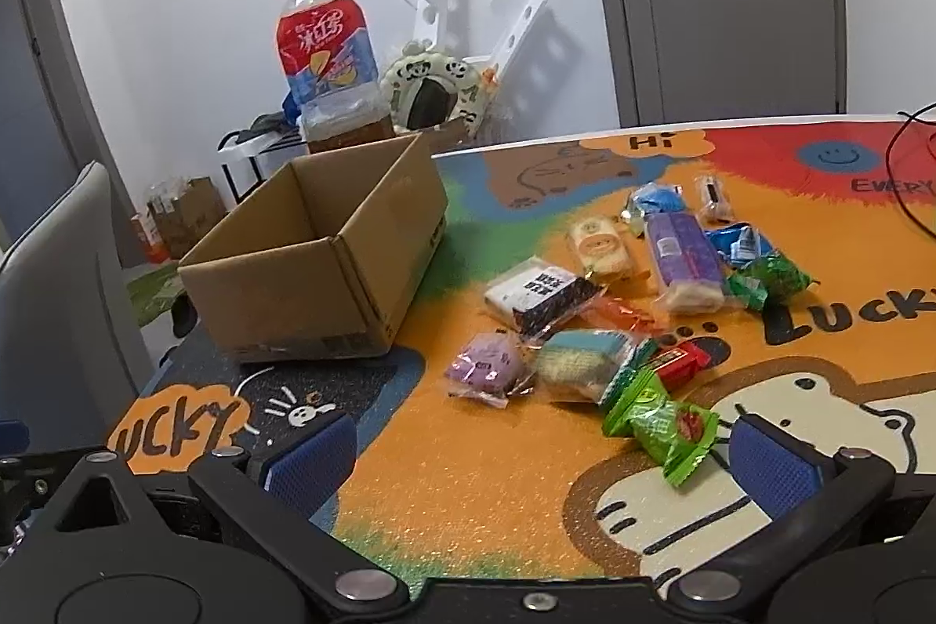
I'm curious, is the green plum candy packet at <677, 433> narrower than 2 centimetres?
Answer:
No
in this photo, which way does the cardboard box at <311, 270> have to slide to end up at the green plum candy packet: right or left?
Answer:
right
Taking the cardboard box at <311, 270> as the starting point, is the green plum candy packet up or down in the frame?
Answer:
down
